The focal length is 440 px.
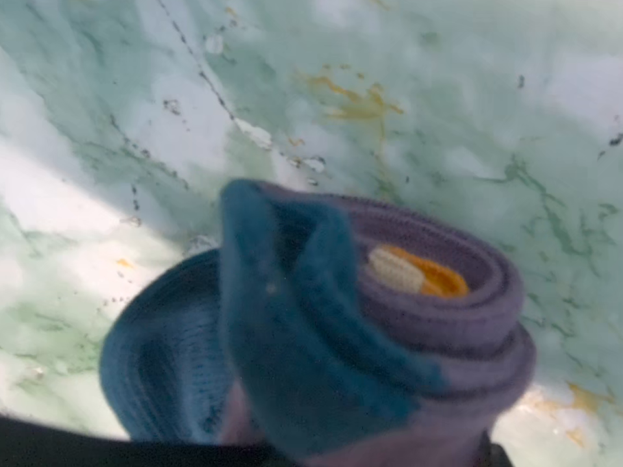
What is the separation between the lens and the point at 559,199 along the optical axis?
88 millimetres

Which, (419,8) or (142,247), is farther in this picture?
(142,247)

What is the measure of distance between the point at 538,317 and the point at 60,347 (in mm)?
152

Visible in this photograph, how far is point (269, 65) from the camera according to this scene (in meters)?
0.11

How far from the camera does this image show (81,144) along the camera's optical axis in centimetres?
14.2

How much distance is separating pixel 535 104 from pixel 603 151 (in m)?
0.02

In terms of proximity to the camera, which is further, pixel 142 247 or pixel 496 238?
pixel 142 247

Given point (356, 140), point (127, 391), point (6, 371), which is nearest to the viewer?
point (356, 140)

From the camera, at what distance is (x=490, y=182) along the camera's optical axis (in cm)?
9.4

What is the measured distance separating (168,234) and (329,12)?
0.07 m

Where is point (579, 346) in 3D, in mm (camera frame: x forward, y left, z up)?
(94, -65, -26)

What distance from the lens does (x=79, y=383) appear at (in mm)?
170

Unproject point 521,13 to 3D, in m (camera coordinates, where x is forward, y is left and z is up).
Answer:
(0.083, -0.044, 0.044)

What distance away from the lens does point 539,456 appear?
0.11m

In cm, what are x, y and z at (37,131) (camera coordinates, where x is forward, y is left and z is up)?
(14.7, 7.5, 2.8)

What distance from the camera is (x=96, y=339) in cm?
16.1

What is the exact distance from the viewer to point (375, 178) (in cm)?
10.6

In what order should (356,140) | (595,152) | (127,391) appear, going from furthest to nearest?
1. (127,391)
2. (356,140)
3. (595,152)

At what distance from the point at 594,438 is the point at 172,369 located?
0.11 m

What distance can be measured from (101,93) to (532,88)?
11.3 cm

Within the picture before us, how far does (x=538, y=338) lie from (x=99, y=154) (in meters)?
0.13

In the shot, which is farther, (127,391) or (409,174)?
(127,391)

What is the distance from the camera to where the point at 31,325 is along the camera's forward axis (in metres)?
0.17
